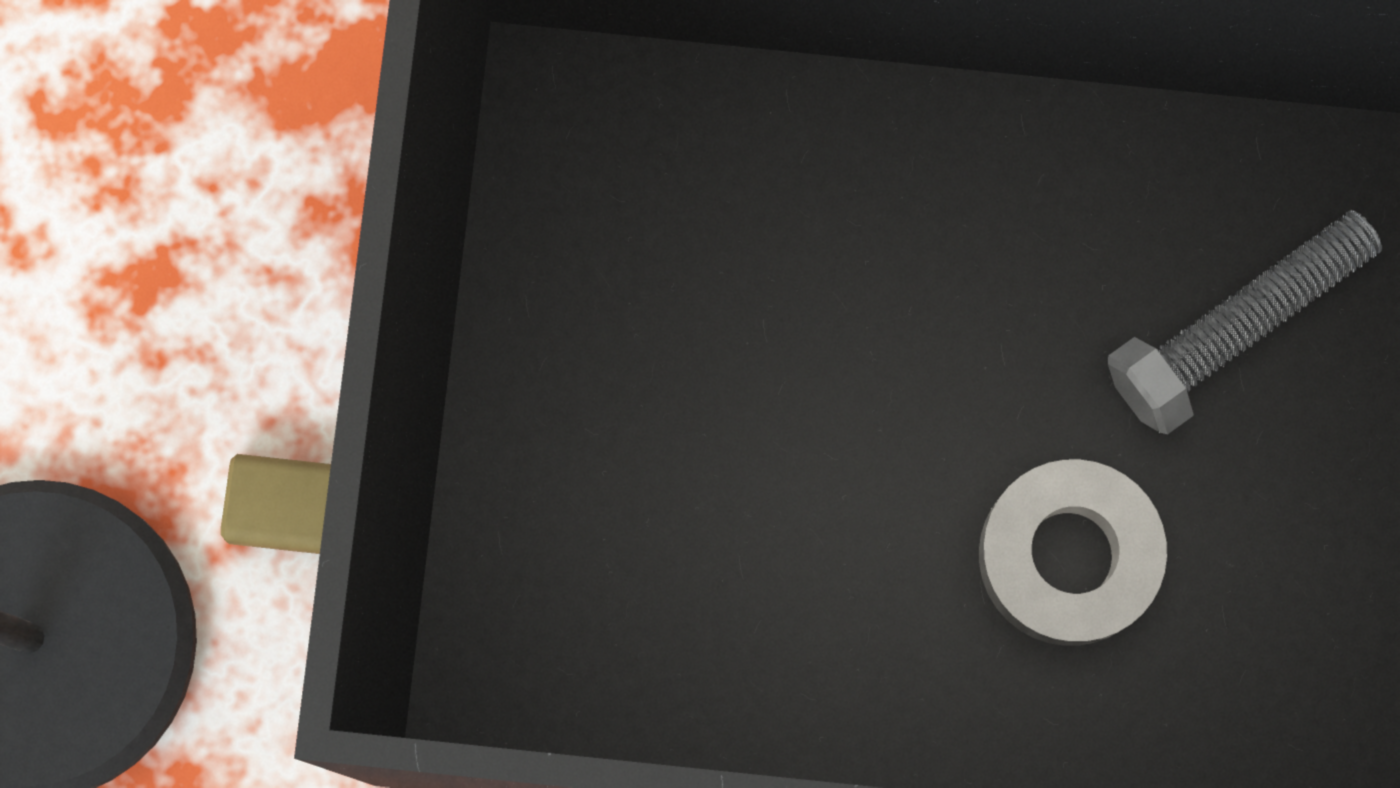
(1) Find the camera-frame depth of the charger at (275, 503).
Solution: 1.052 meters
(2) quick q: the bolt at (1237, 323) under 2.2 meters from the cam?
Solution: yep
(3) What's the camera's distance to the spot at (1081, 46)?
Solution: 1.054 meters
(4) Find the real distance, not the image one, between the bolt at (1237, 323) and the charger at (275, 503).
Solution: 0.357 meters
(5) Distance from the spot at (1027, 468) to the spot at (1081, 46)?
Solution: 0.156 meters
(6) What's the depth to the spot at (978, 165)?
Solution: 1.091 meters
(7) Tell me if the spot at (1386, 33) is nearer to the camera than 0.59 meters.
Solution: nope
